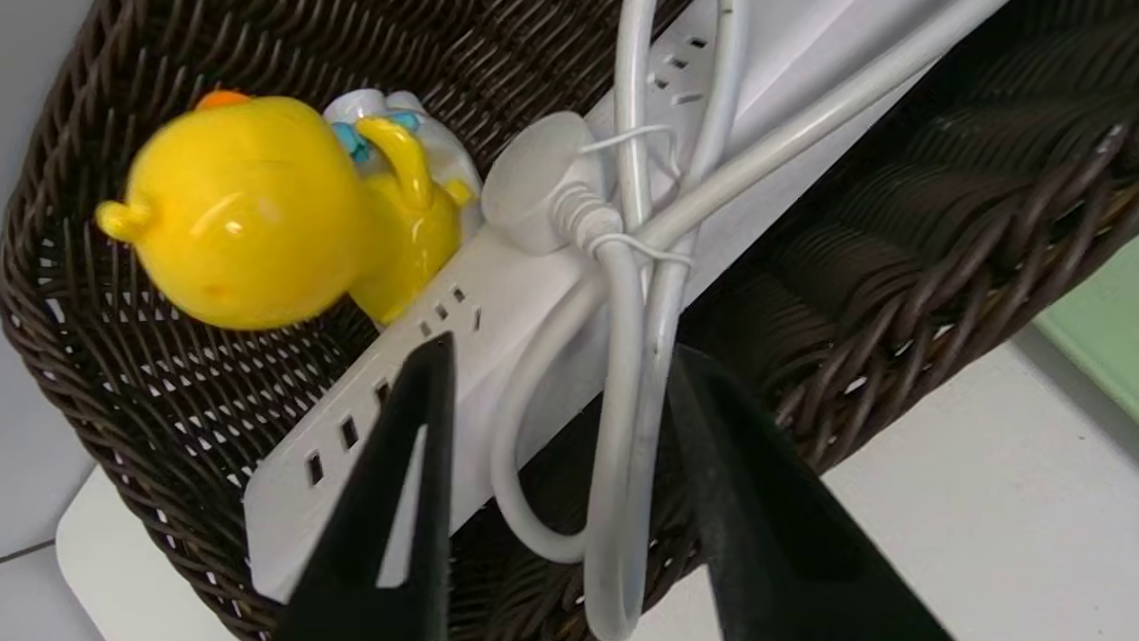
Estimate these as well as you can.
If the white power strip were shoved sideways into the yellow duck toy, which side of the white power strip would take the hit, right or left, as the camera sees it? left
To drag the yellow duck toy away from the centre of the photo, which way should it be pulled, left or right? left
